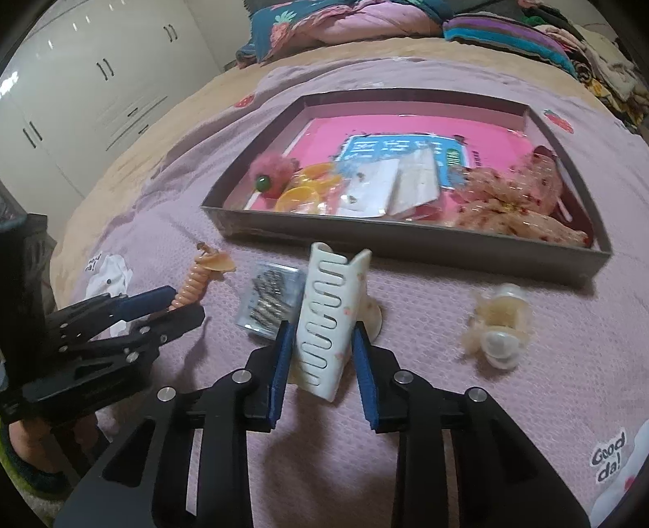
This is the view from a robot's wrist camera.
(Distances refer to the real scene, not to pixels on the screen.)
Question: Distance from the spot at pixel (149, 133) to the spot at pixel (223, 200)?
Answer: ~102.7 centimeters

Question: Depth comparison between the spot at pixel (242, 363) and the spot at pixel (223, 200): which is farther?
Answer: the spot at pixel (223, 200)

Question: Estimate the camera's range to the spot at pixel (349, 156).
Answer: ~22.6 centimeters

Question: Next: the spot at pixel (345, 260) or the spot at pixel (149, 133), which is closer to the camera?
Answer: the spot at pixel (345, 260)

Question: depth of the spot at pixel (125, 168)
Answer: ~58.8 centimeters

